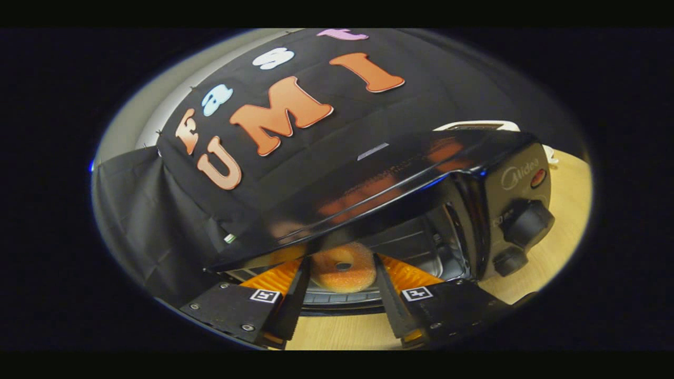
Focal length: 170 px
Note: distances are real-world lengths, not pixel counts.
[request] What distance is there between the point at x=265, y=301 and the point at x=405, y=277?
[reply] approximately 3.5 in
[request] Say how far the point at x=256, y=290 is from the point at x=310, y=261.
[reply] approximately 2.7 in
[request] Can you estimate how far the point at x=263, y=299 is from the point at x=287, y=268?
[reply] approximately 2.2 in
